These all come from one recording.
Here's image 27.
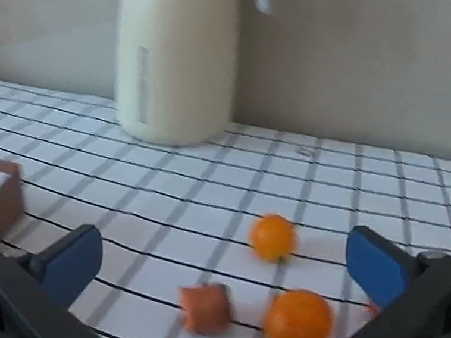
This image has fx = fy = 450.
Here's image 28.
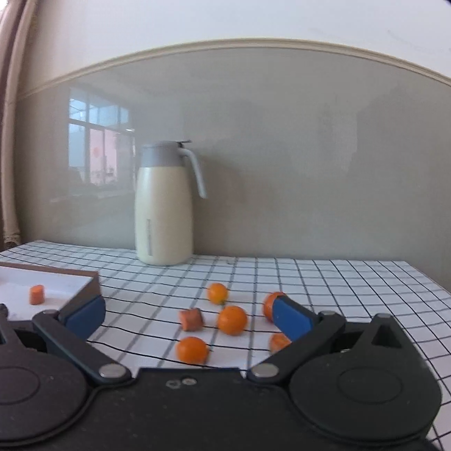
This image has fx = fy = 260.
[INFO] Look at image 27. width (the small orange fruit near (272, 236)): 3.3 centimeters
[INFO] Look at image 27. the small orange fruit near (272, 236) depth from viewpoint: 30.0 centimeters
